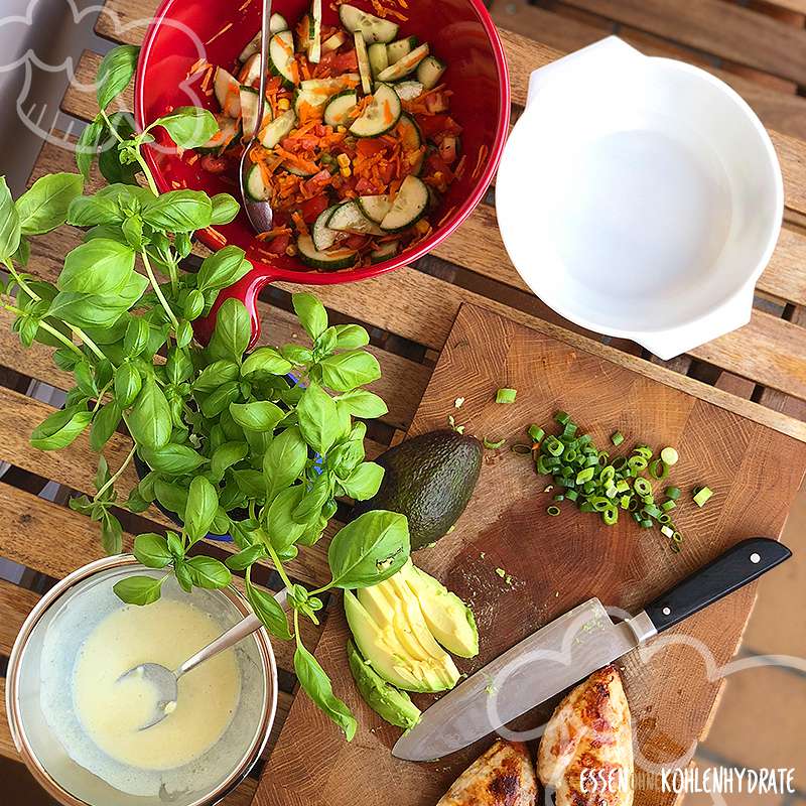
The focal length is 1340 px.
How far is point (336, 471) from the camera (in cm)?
73.2
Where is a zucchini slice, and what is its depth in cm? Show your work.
Position in the image: (363, 63)
Endpoints: (357, 31), (368, 94)
Apparent size = sqrt((368 - 357)^2 + (94 - 31)^2) = 64 px
Physical size: about 4.3 cm
Distance = focal length * physical size / apparent size = 1340 * 4.3 / 64 = 90.0 cm
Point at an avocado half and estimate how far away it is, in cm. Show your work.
Position in the image: (427, 483)
Endpoints: (357, 517), (472, 436)
Apparent size = sqrt((472 - 357)^2 + (517 - 436)^2) = 141 px
Physical size: about 9.6 cm
Distance = focal length * physical size / apparent size = 1340 * 9.6 / 141 = 91.2 cm
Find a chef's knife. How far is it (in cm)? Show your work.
Position in the image: (573, 652)
Endpoints: (392, 752), (779, 543)
Apparent size = sqrt((779 - 392)^2 + (752 - 543)^2) = 440 px
Physical size: about 30.6 cm
Distance = focal length * physical size / apparent size = 1340 * 30.6 / 440 = 93.2 cm
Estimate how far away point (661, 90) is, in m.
0.937
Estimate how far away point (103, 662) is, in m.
0.912
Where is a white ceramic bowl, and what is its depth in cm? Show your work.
Position in the image: (641, 196)
Endpoints: (562, 60), (716, 336)
Apparent size = sqrt((716 - 562)^2 + (336 - 60)^2) = 316 px
Physical size: about 22.3 cm
Distance = focal length * physical size / apparent size = 1340 * 22.3 / 316 = 94.6 cm
